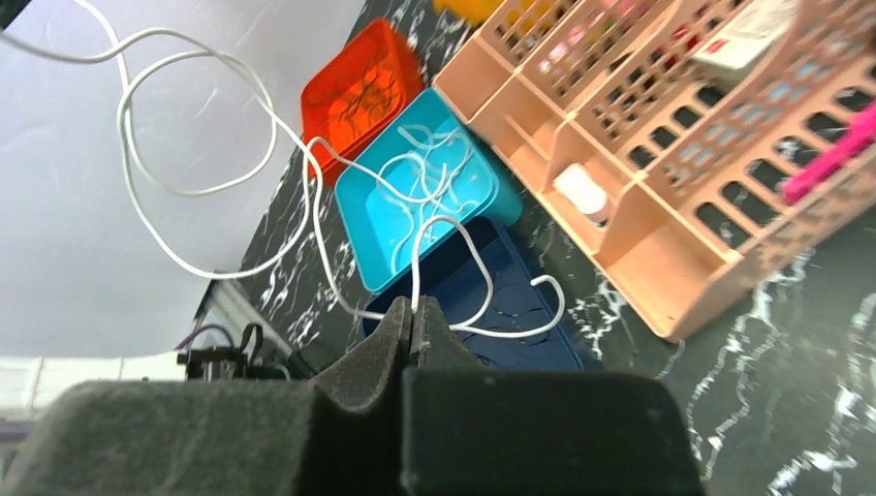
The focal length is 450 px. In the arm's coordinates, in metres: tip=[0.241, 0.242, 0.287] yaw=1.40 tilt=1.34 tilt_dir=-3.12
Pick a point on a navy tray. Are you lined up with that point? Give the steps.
Navy tray: pixel (524, 304)
Where the gripper would land if lowered vertically: (642, 379)
Error right in the picture ≈ -0.093 m
Error up in the picture ≈ 0.077 m
Picture right, in the arm's axes = (cos(yaw), sin(yaw)) = (cos(1.40), sin(1.40)) = (0.170, 0.985)
Picture up, in the arm's axes = (-sin(yaw), cos(yaw)) = (-0.985, 0.170)
Move = error right × picture right + error up × picture up = -0.093 × (0.170, 0.985) + 0.077 × (-0.985, 0.170) = (-0.092, -0.079) m
Target = tip + move = (0.241, 0.242) + (-0.092, -0.079) = (0.149, 0.163) m
Length of the move = √((-0.092)² + (-0.079)²) = 0.121 m
Lined up (within 0.02 m)? 0.121 ≥ 0.02, so no
